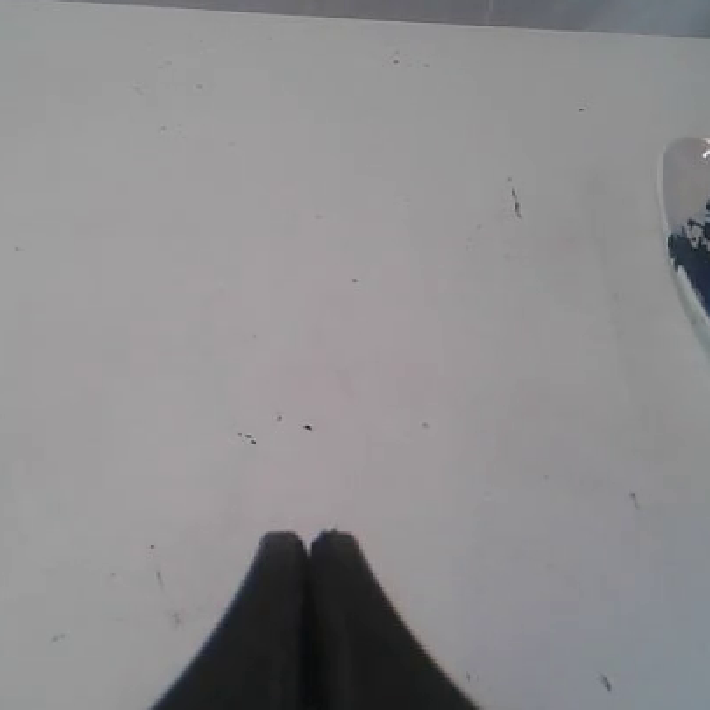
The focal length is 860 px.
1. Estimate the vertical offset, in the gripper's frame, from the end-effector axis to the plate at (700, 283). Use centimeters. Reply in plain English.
The TCP, moving up or down in the gripper frame to center on the plate at (700, 283), needs to go 2.8 centimeters down.
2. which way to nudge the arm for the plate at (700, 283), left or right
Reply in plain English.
To reach the plate at (700, 283), the hand has to go right.
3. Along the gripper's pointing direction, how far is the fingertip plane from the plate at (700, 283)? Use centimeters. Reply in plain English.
In the gripper's forward direction, the gap from the tips to the plate at (700, 283) measures 26.8 centimeters.
